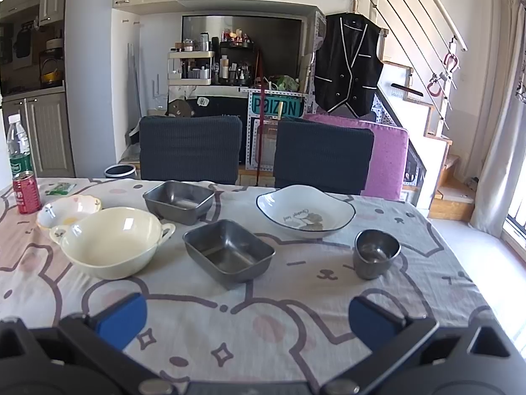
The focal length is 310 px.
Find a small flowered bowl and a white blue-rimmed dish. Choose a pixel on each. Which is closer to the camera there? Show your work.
Small flowered bowl: at (70, 209), depth ≈ 62.3 cm
White blue-rimmed dish: at (306, 211), depth ≈ 71.7 cm
Comparison: 62.3 < 71.7
Answer: small flowered bowl
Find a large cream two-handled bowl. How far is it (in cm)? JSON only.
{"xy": [112, 241], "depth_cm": 55.1}
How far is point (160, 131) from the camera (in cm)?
110.2
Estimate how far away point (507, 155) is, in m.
1.939
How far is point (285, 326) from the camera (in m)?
0.417
